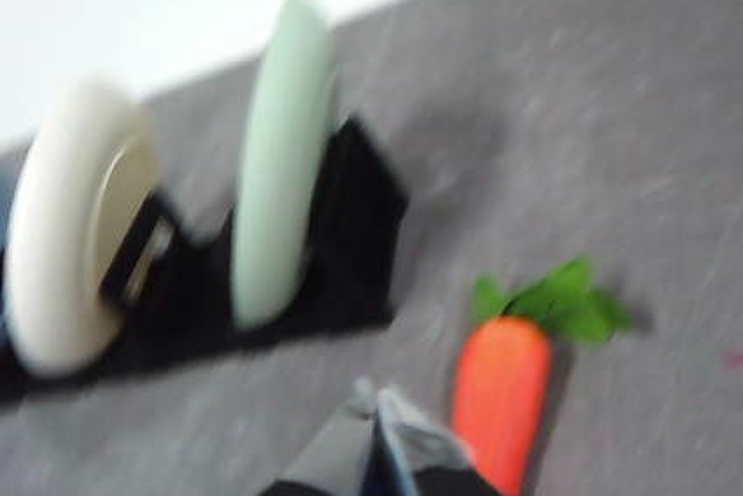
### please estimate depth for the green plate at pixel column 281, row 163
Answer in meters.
About 0.374m from the camera.

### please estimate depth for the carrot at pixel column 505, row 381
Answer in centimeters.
35.4cm.

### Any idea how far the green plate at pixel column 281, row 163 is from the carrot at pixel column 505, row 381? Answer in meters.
I'd say 0.145m.

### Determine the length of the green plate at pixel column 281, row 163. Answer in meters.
Approximately 0.175m.

